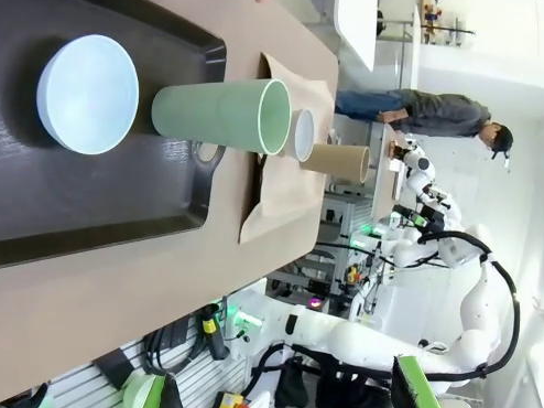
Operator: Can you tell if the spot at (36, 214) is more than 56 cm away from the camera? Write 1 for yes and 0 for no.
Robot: 0
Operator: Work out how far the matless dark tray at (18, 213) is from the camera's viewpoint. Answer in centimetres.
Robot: Somewhere near 35.7 cm.
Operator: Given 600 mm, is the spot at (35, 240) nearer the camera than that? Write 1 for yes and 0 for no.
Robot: 1
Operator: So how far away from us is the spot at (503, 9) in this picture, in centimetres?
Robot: It's about 337.8 cm away.
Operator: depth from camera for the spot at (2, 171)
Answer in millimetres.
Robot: The spot at (2, 171) sits about 331 mm away.
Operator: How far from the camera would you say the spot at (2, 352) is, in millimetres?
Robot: The camera is 349 mm from the spot at (2, 352).
